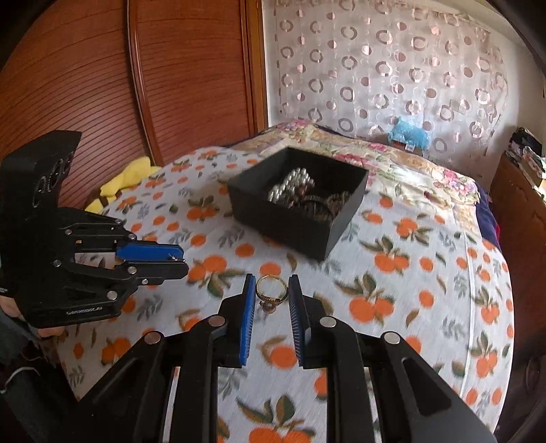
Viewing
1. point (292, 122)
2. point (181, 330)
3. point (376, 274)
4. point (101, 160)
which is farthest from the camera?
point (292, 122)

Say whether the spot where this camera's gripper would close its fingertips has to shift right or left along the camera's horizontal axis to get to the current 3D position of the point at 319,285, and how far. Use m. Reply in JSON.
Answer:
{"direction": "right", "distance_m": 0.044}

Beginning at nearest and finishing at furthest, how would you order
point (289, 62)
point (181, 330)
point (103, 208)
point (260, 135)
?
point (181, 330) < point (103, 208) < point (260, 135) < point (289, 62)

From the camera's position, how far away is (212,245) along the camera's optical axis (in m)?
0.238

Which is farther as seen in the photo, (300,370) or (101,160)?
(101,160)

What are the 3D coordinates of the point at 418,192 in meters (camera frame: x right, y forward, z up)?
(0.669, 0.782, 0.171)

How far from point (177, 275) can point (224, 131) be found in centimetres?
114.6

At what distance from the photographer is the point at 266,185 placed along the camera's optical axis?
28.5 centimetres

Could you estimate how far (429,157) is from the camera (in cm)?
141.6

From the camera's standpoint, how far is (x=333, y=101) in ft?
5.512

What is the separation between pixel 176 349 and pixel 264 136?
125.8cm

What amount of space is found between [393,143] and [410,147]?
0.507ft

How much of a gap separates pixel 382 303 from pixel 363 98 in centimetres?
197.0

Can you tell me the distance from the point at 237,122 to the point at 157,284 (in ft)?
4.086

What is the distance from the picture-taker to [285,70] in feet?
5.536

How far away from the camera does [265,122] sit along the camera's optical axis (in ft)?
7.152

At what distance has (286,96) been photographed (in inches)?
74.63

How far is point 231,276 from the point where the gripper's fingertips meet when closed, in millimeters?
88

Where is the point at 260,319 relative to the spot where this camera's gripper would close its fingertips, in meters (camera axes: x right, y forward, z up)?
(-0.011, 0.043, -0.041)

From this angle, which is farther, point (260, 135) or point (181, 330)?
point (260, 135)

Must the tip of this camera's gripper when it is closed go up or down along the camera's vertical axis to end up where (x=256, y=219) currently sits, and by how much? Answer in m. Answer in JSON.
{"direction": "up", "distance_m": 0.048}

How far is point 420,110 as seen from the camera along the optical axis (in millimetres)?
1261

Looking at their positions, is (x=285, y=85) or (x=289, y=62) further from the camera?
(x=285, y=85)

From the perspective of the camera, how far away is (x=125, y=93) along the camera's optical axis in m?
0.560

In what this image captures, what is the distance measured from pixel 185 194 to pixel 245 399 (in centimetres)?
30.2

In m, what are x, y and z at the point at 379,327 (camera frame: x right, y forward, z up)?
(0.096, 0.155, -0.087)

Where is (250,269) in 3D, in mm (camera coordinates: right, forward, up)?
(-21, 211, -40)
